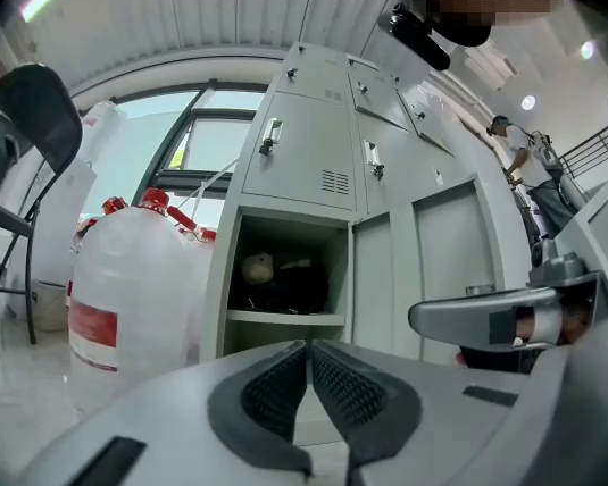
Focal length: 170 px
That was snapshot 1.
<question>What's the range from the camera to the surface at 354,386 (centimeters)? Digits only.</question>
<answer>5.9</answer>
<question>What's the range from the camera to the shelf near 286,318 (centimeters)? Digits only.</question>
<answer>33.8</answer>
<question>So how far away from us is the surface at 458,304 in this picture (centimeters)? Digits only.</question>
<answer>8.1</answer>
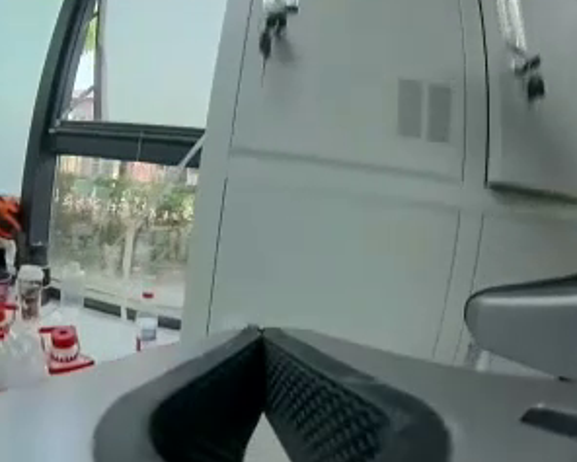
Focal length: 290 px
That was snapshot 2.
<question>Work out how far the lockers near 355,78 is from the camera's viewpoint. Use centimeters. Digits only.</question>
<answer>28.6</answer>
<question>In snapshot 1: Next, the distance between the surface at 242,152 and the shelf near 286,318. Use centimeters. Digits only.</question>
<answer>39.6</answer>
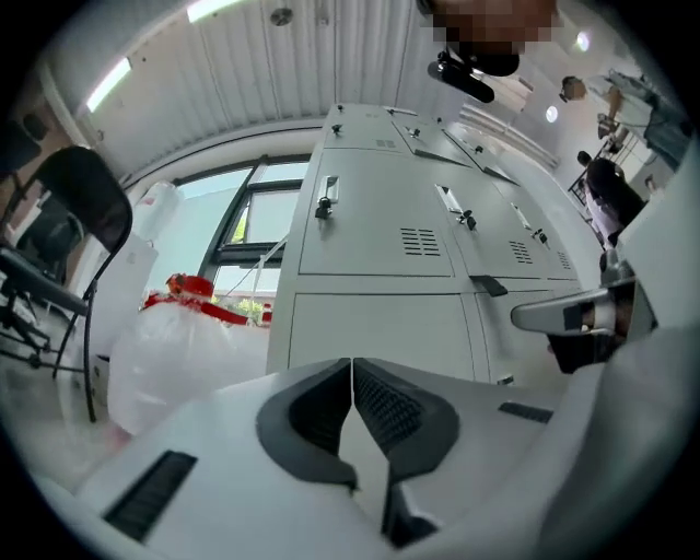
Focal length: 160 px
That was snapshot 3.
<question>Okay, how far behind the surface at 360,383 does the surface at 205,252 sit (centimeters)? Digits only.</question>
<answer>100.3</answer>
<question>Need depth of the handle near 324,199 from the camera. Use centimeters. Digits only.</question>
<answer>27.3</answer>
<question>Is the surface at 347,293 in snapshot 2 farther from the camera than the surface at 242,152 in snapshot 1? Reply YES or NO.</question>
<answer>NO</answer>
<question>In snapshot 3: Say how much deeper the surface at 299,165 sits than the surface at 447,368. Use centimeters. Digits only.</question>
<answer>154.0</answer>
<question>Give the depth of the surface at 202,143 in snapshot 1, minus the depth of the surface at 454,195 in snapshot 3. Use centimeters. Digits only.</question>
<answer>96.9</answer>
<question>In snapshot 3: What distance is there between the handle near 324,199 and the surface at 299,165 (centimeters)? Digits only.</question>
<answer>200.1</answer>
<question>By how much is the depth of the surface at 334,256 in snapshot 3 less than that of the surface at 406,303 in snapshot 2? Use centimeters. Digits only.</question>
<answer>5.5</answer>
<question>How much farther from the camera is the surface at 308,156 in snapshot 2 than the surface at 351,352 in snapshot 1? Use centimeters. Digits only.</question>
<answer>21.5</answer>
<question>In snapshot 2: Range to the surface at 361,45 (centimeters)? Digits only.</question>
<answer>28.1</answer>
